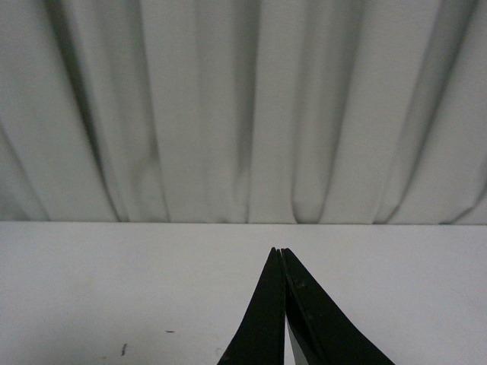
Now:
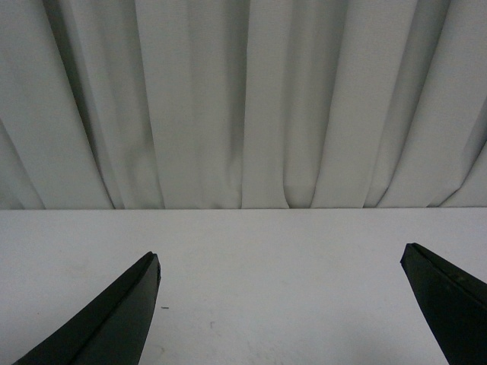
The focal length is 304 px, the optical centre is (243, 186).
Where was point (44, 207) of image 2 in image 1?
[49, 218]
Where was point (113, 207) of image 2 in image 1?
[118, 220]
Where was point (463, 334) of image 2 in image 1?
on the gripper
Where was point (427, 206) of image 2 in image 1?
[438, 223]
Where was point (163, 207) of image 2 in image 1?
[169, 220]
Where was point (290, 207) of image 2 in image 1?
[298, 222]
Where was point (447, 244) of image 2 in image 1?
[461, 265]
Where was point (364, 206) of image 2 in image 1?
[373, 222]
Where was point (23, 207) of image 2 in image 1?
[28, 218]
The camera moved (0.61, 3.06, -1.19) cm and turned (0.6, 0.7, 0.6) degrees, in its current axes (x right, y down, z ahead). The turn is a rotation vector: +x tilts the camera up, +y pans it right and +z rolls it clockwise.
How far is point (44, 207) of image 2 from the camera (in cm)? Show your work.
In image 1: (49, 218)
Lens distortion: small
With the camera's turn undone = (49, 218) rotated by (-0.6, -0.7, -0.6) degrees = (44, 224)
Parallax in y = 224 − 207 = 17 px
Pixels from centre = 224 − 186 = 38 px
Depth = (focal length × move down − pixels from centre × move ahead) / parallax = (304 × 3.06 − 38 × (-1.19)) / 17 = (930.24 − (-45.22)) / 17 = 975.46 / 17 = 57.4 cm
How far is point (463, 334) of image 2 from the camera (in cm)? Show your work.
In image 1: it moves with the camera, so can't triangulate
Depth ≈ 7.6 cm
